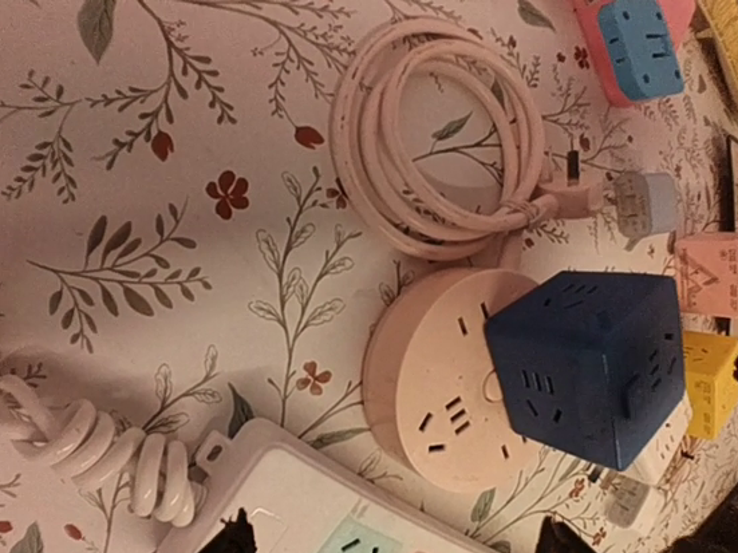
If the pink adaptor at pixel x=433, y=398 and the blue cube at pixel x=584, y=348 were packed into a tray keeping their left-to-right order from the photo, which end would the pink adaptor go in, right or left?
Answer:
Left.
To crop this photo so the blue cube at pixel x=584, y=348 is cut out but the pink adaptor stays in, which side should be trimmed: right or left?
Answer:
Right.
